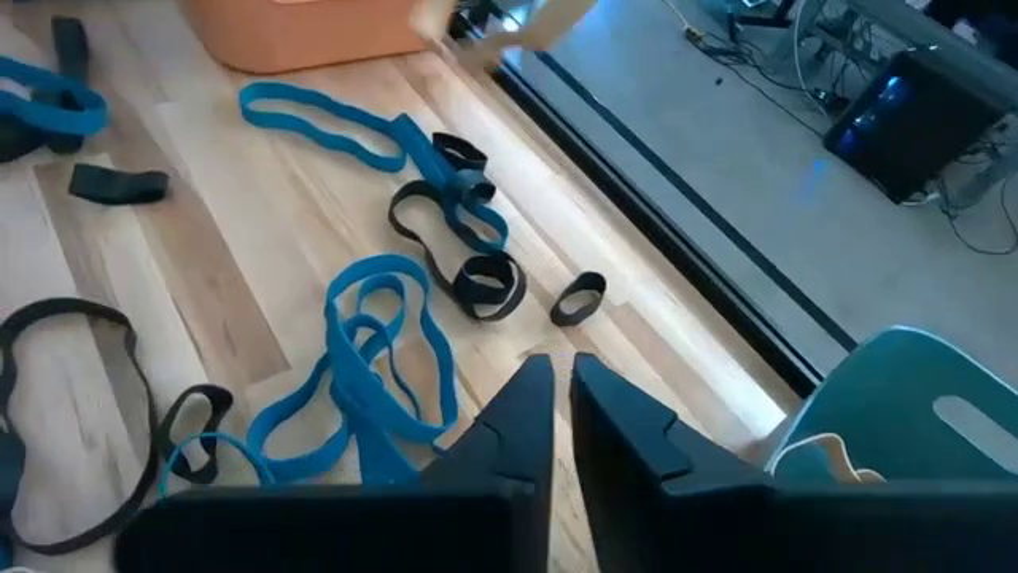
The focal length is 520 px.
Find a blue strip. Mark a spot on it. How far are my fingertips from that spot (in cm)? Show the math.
Where the fingertips would meet: at (568, 374), depth: about 10.9 cm
Blue strip: at (401, 129), depth: about 45.3 cm
Ahead = object depth - fingertip depth = 45.3 - 10.9 = 34.4 cm
Right of the fingertips: about -11.3 cm
Down from the fingertips: about -15.6 cm
Straight-line distance = sqrt(ahead^2 + right^2 + down^2) = sqrt(34.4^2 + (-11.3)^2 + (-15.6)^2) = 39.4 cm
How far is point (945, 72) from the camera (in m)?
2.151
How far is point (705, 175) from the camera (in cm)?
213.2
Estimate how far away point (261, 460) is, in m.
0.266
